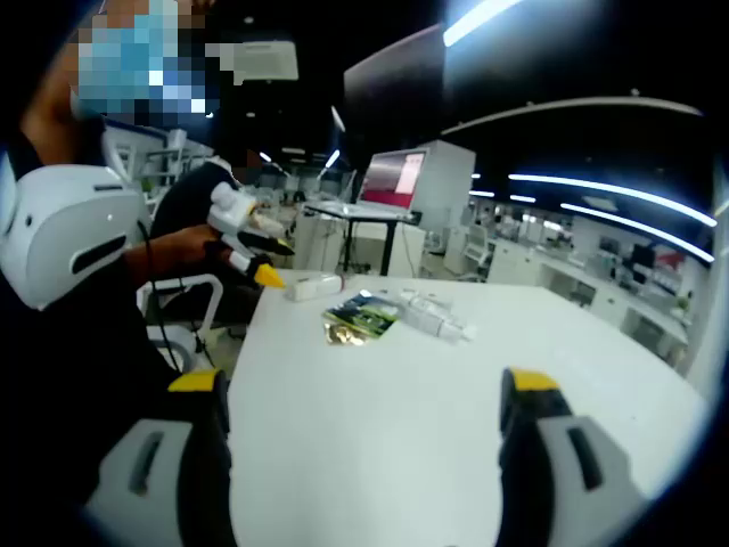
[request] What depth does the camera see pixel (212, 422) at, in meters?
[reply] The depth is 0.061 m.
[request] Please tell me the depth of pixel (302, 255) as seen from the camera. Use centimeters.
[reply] Around 205.8 cm.
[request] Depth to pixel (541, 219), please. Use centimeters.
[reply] I'd estimate 423.9 cm.
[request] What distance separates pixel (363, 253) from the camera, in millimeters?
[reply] It's roughly 2324 mm from the lens.
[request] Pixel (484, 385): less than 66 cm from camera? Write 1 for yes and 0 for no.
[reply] 1
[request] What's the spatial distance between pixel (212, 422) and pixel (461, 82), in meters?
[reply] About 3.503 m, straight-line.
